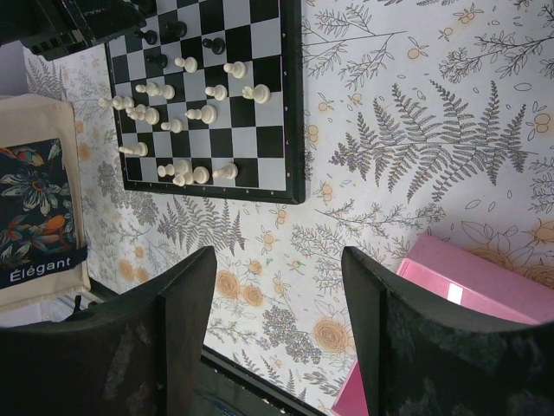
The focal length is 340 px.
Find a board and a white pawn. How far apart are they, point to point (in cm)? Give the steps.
Board: pixel (256, 136), depth ≈ 34.8 cm
White pawn: pixel (218, 91), depth ≈ 35.2 cm
Offset across the image ≈ 6.3 cm
Depth offset = 35.2 - 34.8 = 0.4 cm
Distance = √(offset across the image² + depth offset²) = √(6.3² + 0.4²) = 6.3 cm
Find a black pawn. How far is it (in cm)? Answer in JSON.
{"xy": [216, 45], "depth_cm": 34.2}
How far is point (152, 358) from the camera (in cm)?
7.9
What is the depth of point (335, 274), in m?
0.36
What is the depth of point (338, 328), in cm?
36.9
